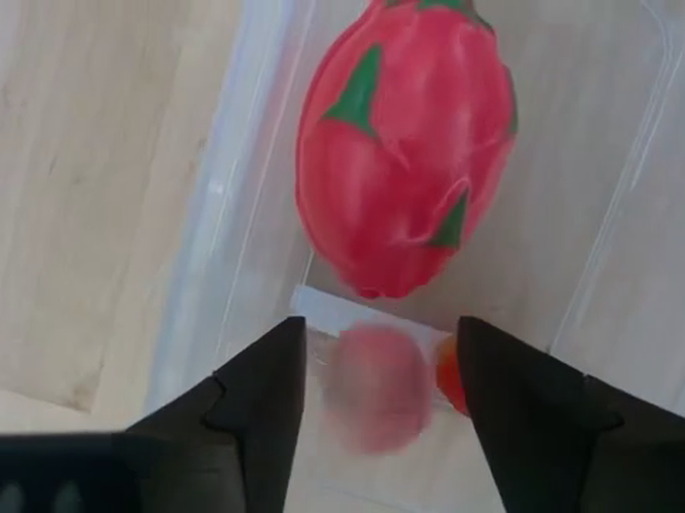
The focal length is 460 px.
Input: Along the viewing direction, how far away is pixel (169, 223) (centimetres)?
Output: Looks like 13.8 centimetres.
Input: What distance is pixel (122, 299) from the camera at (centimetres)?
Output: Depth: 14.1 centimetres.
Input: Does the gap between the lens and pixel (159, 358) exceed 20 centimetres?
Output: no
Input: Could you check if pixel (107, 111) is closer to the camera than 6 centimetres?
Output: no
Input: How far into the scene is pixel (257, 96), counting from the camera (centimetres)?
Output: 13.3 centimetres.
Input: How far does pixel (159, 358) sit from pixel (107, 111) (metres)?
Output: Approximately 0.076 metres.
